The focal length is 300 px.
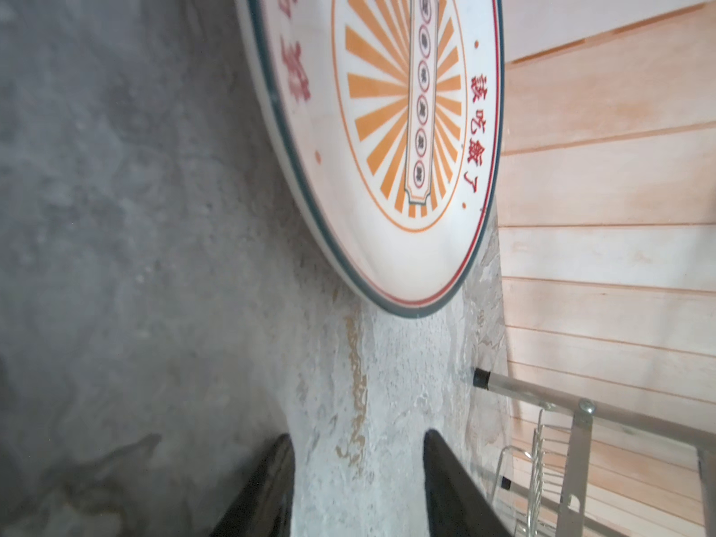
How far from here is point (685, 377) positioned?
0.318 metres

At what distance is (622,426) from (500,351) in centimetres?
14.3

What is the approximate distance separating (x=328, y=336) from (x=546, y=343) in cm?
37.5

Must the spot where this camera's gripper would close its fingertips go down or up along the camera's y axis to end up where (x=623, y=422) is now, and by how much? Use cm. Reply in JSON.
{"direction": "down", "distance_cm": 4.7}

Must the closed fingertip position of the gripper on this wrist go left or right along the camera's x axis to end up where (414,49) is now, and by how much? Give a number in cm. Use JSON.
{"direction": "right", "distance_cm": 2.4}

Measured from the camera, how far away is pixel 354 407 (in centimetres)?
12.5

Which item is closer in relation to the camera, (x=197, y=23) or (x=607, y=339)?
(x=197, y=23)

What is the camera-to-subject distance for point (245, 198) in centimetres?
7.8

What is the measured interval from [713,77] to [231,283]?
0.990 feet

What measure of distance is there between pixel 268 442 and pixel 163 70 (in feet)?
0.301

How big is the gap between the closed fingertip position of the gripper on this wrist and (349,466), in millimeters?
41

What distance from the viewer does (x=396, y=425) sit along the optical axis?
15.7 cm

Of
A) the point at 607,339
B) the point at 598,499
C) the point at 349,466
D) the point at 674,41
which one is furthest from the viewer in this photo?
the point at 598,499

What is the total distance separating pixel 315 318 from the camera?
0.101 m

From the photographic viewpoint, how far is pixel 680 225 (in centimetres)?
24.3

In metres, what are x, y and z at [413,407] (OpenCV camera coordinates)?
(0.032, 0.075, 0.172)

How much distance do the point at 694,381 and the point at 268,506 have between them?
457 millimetres

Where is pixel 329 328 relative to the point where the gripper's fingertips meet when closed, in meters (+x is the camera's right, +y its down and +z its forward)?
(-0.009, -0.033, 0.015)

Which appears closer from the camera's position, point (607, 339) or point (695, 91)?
point (695, 91)

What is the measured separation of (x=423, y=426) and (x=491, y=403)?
0.642 ft

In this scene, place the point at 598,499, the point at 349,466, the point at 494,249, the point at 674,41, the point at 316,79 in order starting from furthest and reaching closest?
the point at 598,499
the point at 494,249
the point at 674,41
the point at 349,466
the point at 316,79

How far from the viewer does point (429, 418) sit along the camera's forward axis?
0.629ft

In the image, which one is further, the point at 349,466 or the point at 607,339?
the point at 607,339

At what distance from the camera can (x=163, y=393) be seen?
0.215ft

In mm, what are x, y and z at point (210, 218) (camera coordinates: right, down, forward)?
(-35, -11, 71)

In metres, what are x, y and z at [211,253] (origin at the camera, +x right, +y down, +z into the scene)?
(-0.035, -0.003, 0.072)

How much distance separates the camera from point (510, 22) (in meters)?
0.220
